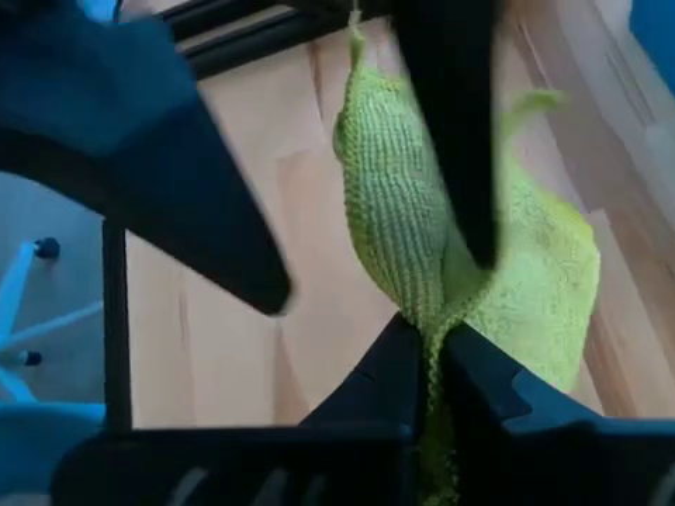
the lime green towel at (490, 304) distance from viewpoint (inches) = 4.3
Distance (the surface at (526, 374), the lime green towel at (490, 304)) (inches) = 1.6
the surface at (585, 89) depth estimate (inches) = 12.3
